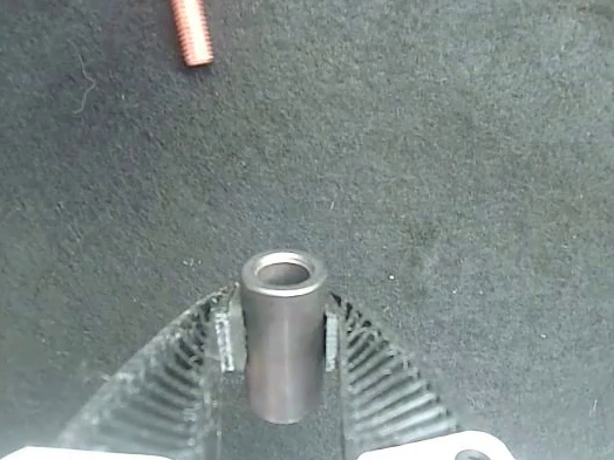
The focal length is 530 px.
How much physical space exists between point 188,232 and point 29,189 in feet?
0.184

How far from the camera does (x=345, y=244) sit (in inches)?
7.35

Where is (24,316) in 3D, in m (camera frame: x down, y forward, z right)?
(0.031, 0.191, -0.101)

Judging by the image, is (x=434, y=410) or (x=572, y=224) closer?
(x=434, y=410)

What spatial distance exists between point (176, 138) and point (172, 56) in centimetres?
2.7

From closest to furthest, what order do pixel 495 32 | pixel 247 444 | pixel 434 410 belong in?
pixel 434 410 < pixel 495 32 < pixel 247 444

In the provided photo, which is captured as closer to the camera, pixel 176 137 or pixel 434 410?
pixel 434 410

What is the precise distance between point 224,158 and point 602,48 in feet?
0.428

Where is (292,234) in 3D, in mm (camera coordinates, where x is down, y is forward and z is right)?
(2, 186, -5)

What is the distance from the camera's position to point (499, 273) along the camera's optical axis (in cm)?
18.8

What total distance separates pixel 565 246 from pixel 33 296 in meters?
0.188

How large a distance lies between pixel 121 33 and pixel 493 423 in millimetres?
188

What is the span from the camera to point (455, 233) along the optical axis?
18.6cm

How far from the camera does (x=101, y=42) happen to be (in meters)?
0.174

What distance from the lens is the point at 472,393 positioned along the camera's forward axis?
0.196 meters

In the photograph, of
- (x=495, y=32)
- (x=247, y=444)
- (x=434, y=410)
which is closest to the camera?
(x=434, y=410)

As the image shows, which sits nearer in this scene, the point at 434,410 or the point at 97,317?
the point at 434,410

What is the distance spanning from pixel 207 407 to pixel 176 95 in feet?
0.383

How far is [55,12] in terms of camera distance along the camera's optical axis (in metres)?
0.172

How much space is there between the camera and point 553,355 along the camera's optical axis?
0.193 m

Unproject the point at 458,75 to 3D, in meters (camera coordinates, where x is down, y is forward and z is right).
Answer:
(-0.051, 0.176, 0.050)

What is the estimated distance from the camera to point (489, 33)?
0.174 meters

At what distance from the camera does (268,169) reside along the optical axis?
182 millimetres
